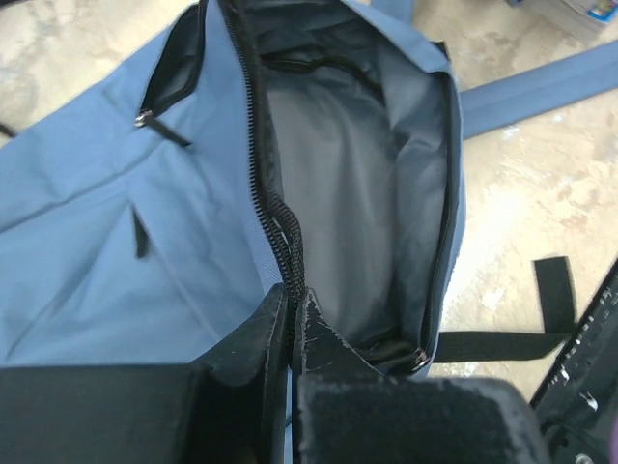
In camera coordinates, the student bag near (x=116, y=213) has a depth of 30.9 cm.
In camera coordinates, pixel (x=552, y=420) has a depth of 30.7 cm.
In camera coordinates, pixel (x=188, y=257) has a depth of 29.8 cm.
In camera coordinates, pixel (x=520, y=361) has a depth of 31.9 cm.
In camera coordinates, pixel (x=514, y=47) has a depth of 36.9 cm.
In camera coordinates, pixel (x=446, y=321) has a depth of 32.6 cm.
